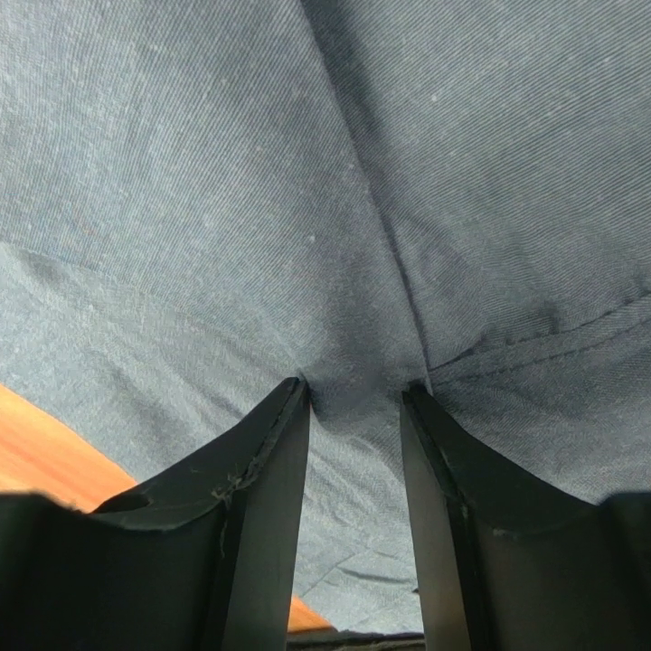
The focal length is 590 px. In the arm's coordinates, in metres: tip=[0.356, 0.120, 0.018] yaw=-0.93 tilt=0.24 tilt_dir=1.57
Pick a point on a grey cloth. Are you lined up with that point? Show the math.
Grey cloth: pixel (571, 211)
Going straight down, the gripper lands at: (356, 390)
Gap right in the picture ≈ 0.040 m
Gap up in the picture ≈ 0.057 m
Picture right, in the arm's axes = (cos(yaw), sin(yaw)) = (cos(-0.93), sin(-0.93)) = (0.598, -0.802)
Picture up, in the arm's axes = (-sin(yaw), cos(yaw)) = (0.802, 0.598)
Move = gap right × picture right + gap up × picture up = 0.040 × (0.598, -0.802) + 0.057 × (0.802, 0.598) = (0.070, 0.002) m
New position = tip + move = (0.356, 0.120) + (0.070, 0.002) = (0.426, 0.122) m
Distance to move = √(0.070² + 0.002²) = 0.070 m
Lined up (within 0.02 m)? 0.070 ≥ 0.02, so no
